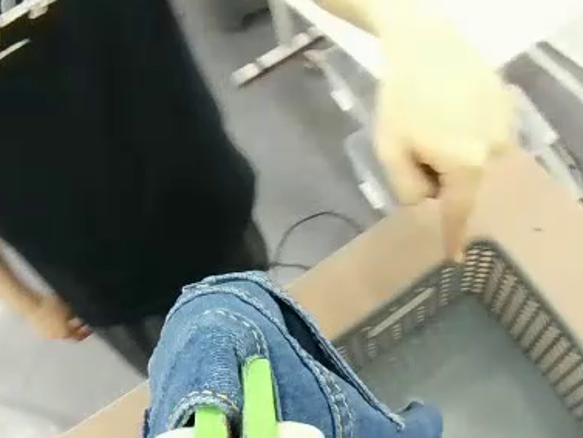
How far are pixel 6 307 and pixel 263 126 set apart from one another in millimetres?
1143

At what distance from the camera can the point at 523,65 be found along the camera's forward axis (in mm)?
1925

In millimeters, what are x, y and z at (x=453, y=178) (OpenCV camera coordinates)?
(106, -26, 352)

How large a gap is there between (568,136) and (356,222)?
806 millimetres

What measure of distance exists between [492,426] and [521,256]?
212 millimetres

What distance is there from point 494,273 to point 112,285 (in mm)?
481

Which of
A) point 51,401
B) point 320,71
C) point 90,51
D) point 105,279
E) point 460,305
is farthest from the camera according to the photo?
point 320,71

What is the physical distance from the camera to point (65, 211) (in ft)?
1.905

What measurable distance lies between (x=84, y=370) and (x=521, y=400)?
145.5 centimetres

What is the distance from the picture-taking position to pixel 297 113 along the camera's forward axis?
1971 millimetres

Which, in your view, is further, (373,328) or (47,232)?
(47,232)

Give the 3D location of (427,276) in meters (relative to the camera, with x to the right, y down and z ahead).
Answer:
(0.136, 0.056, 0.544)

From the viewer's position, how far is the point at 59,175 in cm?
54.3

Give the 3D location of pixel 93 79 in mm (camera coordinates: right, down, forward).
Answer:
(-187, -134, 500)

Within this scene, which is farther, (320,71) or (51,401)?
(320,71)

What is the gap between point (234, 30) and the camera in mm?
2254

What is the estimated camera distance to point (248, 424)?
0.113 m

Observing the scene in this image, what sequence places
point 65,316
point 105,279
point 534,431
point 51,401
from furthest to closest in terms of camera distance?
point 51,401, point 65,316, point 105,279, point 534,431

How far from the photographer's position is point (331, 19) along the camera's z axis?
0.934m

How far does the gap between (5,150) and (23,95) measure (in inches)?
2.54

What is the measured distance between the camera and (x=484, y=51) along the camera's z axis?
840 millimetres

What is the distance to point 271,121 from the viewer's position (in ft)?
6.463

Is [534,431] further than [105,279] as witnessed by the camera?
No
